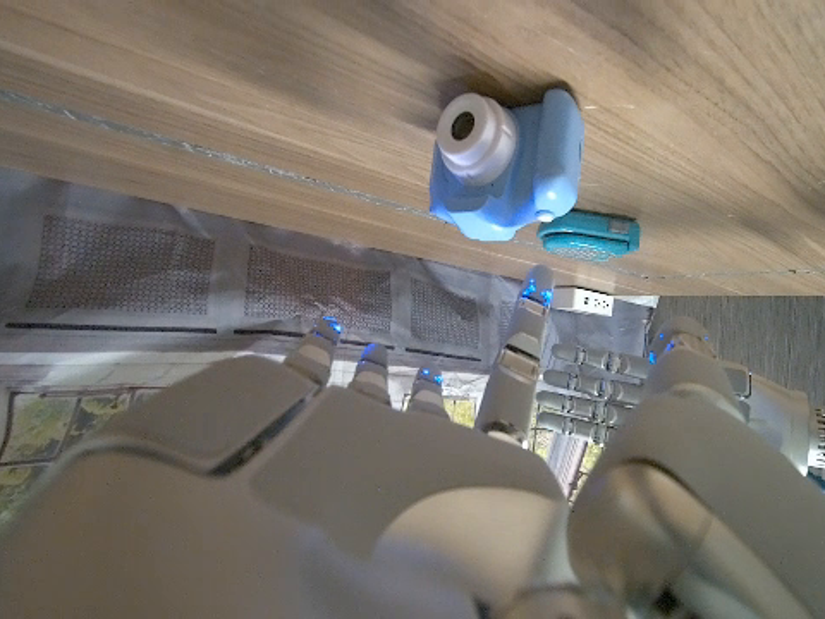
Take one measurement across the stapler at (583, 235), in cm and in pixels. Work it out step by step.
Real size ≈ 8.7 cm
Edge pixels: (540, 229), (637, 243)
Size in pixels = sqrt((637 - 540)^2 + (243 - 229)^2) = 98 px
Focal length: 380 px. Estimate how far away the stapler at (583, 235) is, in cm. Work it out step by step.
Distance = focal length * real size / size in pixels = 380 * 8.7 / 98 = 33.7 cm
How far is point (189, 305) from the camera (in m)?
0.48
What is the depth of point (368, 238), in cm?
55.6
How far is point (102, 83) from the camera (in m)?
0.22
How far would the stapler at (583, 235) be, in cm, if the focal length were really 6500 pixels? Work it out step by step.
Distance = focal length * real size / size in pixels = 6500 * 8.7 / 98 = 577.0 cm
